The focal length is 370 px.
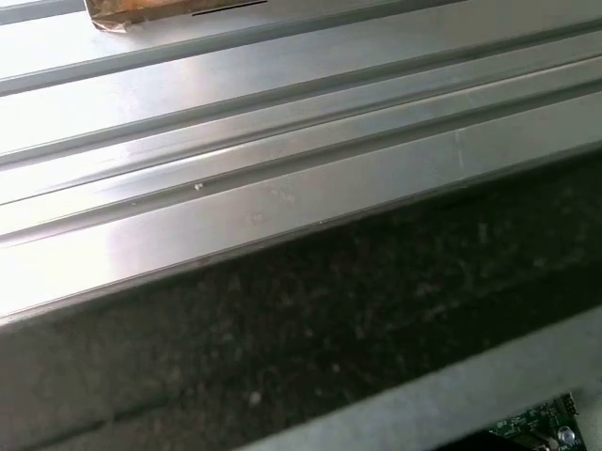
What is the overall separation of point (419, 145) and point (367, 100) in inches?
1.59

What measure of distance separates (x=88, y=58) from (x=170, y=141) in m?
0.061

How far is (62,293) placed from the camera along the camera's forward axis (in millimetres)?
189

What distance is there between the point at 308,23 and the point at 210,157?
0.313 feet

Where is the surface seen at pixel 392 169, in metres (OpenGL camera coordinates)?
(0.053, 0.035, -0.215)

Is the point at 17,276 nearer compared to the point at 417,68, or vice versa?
the point at 17,276

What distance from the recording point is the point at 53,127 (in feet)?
0.633

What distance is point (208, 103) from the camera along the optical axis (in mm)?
203

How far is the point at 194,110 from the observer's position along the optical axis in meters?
0.202

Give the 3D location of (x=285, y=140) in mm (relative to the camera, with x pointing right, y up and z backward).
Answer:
(-8, 51, -209)

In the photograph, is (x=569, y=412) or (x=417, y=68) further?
(x=417, y=68)

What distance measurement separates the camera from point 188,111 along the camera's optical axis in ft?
0.661

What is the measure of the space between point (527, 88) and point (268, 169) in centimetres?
16.6

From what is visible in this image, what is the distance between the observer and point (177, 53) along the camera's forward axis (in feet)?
0.667

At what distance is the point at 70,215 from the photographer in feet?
0.634

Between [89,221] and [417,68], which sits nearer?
[89,221]

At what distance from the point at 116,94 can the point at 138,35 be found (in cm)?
3.5

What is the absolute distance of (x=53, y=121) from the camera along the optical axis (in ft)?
0.634

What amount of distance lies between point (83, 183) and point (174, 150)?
5.0 cm

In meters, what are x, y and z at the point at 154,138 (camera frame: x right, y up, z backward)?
(-0.078, 0.050, -0.200)

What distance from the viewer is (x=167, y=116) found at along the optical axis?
200mm
